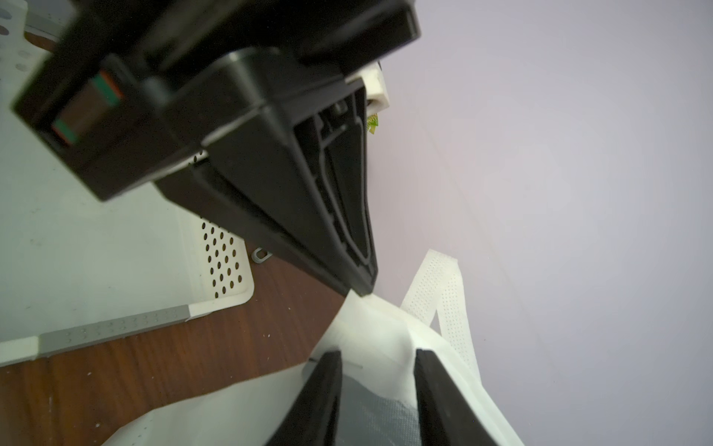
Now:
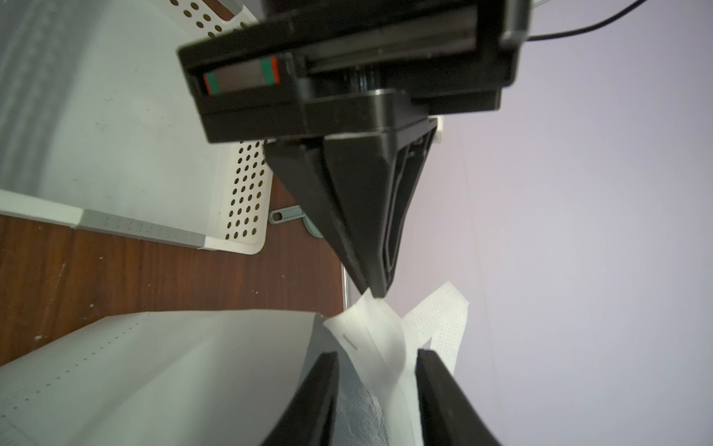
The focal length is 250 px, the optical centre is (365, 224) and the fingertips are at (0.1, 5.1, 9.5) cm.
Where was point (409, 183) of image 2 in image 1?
[356, 162]
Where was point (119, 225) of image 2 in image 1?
[86, 334]
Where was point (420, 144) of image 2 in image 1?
[345, 112]
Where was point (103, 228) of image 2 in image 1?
[69, 345]
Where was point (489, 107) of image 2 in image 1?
[407, 35]
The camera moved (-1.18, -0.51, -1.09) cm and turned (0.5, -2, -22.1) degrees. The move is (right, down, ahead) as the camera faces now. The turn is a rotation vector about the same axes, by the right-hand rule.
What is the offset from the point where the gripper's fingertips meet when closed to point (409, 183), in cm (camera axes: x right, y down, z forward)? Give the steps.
Match in image 1: (356, 162)
Lens distortion: small, but non-square pixels can throw off triangulation
Depth by eye ≈ 13.0 cm
Right of the camera = (x − centre x) × depth / focal length = (409 − 365) × 13.0 / 250 = 2.3 cm
Down from the camera = (y − centre y) × depth / focal length = (183 − 224) × 13.0 / 250 = -2.1 cm
From the fingertips = (right, down, depth) − fingertips = (2.3, -2.1, 13.0) − (0.1, 5.1, 9.5) = (2.2, -7.2, 3.5) cm
Between the fingers? no
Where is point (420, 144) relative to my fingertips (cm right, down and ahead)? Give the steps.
Match in image 1: (345, 112)
Lens distortion: small, but non-square pixels can throw off triangulation
Depth by eye ≈ 12.3 cm
Right of the camera ≈ 2.7 cm
Down from the camera ≈ -3.7 cm
From the fingertips = (right, down, depth) − fingertips = (2.7, -3.7, 12.3) − (0.1, 5.1, 9.5) = (2.6, -8.8, 2.8) cm
Between the fingers? no
